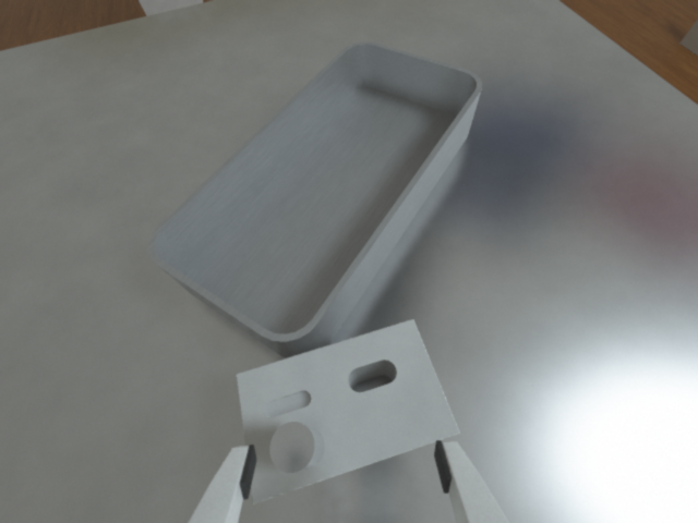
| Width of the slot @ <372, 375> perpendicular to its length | 1.5 cm |
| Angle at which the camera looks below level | 61 deg |
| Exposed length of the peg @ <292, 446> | 3.7 cm |
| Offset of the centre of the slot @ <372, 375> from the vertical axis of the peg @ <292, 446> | 5.5 cm |
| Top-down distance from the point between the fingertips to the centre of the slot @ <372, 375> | 4.2 cm |
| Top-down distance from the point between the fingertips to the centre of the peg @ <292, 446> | 2.8 cm |
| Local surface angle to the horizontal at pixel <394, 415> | 0 deg |
